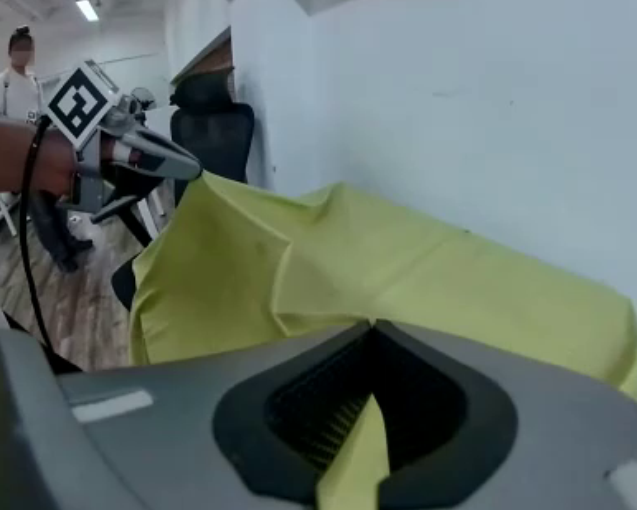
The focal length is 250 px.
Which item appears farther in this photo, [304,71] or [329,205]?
[304,71]

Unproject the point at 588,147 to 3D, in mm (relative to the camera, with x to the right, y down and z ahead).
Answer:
(467, -168, 246)

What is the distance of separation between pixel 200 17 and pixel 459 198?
2.316 m

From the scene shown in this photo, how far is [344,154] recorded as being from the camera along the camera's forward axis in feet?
2.775

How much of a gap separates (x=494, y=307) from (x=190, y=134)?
124.0 cm

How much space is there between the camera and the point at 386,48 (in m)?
0.499

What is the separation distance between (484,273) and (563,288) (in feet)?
0.493

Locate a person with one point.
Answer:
(18, 88)

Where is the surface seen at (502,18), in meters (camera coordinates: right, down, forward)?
(0.329, -0.440, 0.249)

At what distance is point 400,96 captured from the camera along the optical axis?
1.785 ft

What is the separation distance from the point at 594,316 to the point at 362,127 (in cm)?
76.2

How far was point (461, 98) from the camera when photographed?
411mm

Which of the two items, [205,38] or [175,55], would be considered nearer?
[205,38]

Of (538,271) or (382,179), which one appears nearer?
(538,271)

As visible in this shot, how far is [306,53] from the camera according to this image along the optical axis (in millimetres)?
750

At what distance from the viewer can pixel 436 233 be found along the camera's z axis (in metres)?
0.500

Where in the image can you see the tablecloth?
(349, 486)

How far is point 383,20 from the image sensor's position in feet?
1.514

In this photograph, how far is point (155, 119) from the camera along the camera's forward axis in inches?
53.56
